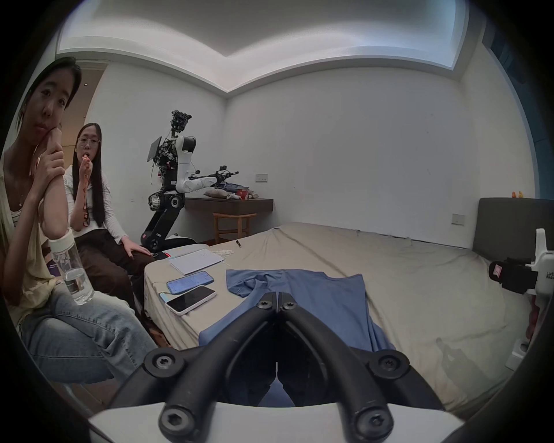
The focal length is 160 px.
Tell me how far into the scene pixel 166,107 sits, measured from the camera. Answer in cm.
133.0 cm.
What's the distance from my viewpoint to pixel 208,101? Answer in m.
1.815 m.
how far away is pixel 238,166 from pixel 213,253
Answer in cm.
164.1 cm.
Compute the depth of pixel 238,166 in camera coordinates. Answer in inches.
82.7 in.
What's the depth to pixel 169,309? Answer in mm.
355 mm.
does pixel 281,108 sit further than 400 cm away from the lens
No.
